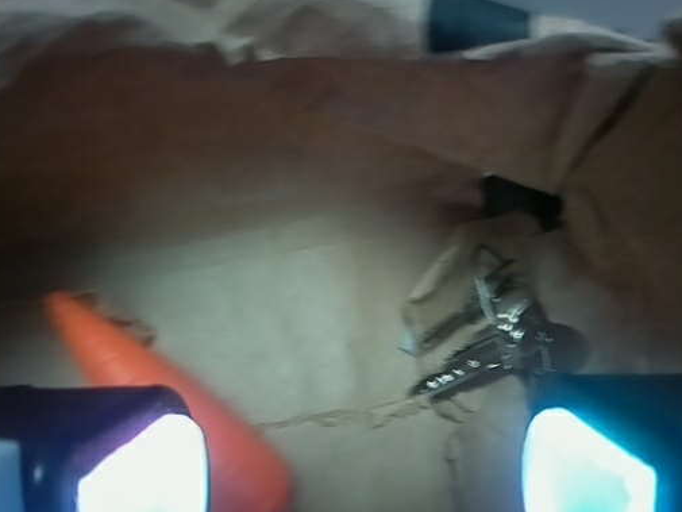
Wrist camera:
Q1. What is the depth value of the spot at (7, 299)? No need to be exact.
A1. 15 cm.

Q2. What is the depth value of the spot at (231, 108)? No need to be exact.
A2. 14 cm.

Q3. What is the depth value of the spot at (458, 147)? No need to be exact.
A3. 13 cm.

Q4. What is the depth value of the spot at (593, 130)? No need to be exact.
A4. 10 cm.

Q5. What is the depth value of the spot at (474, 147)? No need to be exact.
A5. 13 cm.

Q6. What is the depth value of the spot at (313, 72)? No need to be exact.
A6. 13 cm.

